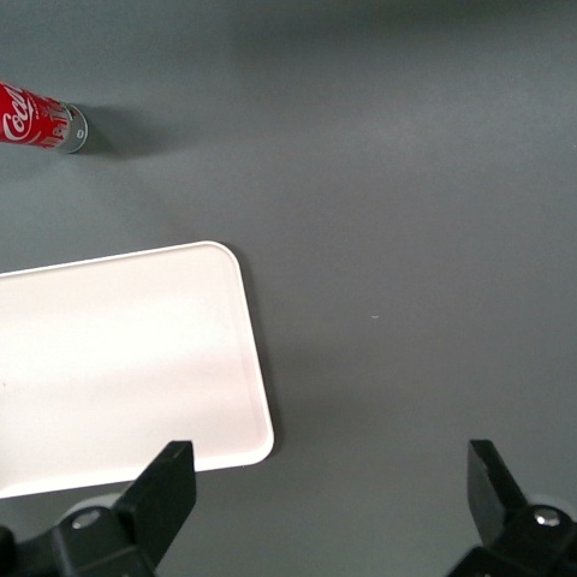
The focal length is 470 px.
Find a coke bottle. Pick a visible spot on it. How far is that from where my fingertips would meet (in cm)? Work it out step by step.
Where the fingertips would meet: at (326, 448), depth ≈ 15.5 cm
Coke bottle: at (19, 126), depth ≈ 40.7 cm
Ahead = object depth − fingertip depth = 40.7 − 15.5 = 25.2 cm
Right of the fingertips ≈ -28.8 cm
Down from the fingertips ≈ -19.8 cm
Straight-line distance = √(ahead² + right² + down²) = √(25.2² + (-28.8)² + (-19.8)²) = 43.1 cm
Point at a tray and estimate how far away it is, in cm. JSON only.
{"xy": [111, 362], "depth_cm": 53.7}
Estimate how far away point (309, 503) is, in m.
0.57
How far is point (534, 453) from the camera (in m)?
0.56
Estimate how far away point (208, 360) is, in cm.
53.6
